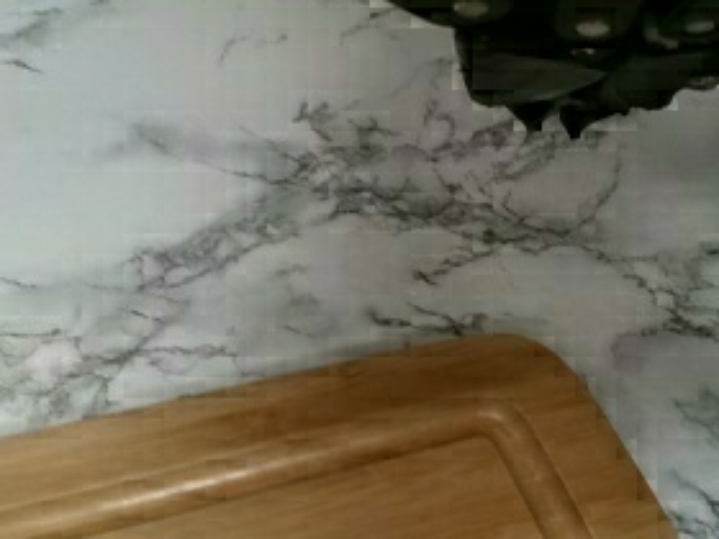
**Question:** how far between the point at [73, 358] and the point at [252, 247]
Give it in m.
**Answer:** 0.052 m

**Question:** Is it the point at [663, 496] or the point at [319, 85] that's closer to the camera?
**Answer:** the point at [663, 496]

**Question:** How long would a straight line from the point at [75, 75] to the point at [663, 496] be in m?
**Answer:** 0.200 m

